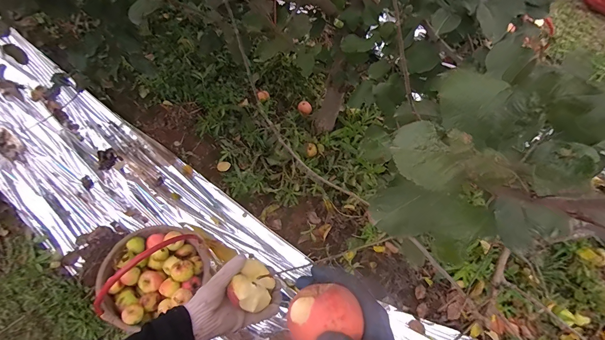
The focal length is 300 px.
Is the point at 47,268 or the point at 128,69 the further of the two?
the point at 128,69

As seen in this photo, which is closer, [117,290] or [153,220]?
[117,290]

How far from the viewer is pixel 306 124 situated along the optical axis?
1.61 metres

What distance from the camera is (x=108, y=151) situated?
1454 mm

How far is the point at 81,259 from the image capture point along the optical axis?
1255mm

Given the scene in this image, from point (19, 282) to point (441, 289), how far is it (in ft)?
5.49

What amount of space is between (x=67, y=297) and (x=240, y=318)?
110.1 cm

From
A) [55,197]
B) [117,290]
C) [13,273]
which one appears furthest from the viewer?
[55,197]

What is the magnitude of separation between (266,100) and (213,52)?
0.48 meters

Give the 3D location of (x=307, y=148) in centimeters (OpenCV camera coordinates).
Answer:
(2.3, -10.6, 145.2)

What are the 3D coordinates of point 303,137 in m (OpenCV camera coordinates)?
(0.006, -0.171, 1.560)

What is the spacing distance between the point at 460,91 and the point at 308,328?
0.25 m

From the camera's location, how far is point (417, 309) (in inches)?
46.35

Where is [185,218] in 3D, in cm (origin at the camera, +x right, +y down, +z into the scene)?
(-52.8, 22.1, 135.0)

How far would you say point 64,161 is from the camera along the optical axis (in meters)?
1.42

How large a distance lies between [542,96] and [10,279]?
1.73m

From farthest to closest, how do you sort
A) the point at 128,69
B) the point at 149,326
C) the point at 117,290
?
the point at 128,69
the point at 117,290
the point at 149,326

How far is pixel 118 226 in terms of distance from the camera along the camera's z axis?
134.8 cm

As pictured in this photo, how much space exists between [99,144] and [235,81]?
0.80 meters

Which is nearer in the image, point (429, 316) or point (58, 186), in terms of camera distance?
point (429, 316)

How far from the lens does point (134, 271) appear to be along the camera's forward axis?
1125 millimetres

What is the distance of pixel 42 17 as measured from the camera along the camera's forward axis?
149.4 cm

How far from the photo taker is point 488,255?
3.870 ft
